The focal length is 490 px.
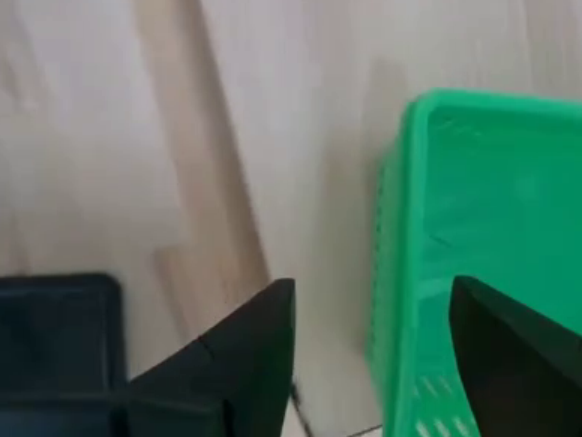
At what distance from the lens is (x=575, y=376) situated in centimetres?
6.1

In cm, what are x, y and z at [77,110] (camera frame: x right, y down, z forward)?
(-9.1, -4.6, 21.3)

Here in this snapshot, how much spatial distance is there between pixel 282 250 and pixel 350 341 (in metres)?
0.046

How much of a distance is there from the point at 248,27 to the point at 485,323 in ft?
0.460

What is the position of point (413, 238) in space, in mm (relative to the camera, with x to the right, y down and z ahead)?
(33, 5, 132)

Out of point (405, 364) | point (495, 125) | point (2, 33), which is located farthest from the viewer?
point (2, 33)

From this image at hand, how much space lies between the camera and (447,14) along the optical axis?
19.6 centimetres

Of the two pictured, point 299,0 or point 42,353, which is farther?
point 42,353

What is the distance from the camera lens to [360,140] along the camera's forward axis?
19.2cm

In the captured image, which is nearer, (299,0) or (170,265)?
(299,0)

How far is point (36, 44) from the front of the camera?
0.684 ft

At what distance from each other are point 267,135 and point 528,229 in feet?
0.395

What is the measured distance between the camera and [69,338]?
0.215 metres

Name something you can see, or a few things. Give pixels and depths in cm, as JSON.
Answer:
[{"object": "green basket", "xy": [563, 257], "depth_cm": 21.2}]

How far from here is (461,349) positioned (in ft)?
0.315

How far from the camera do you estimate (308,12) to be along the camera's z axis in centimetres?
18.5

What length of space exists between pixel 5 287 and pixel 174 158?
0.083m

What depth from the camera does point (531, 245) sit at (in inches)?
8.21
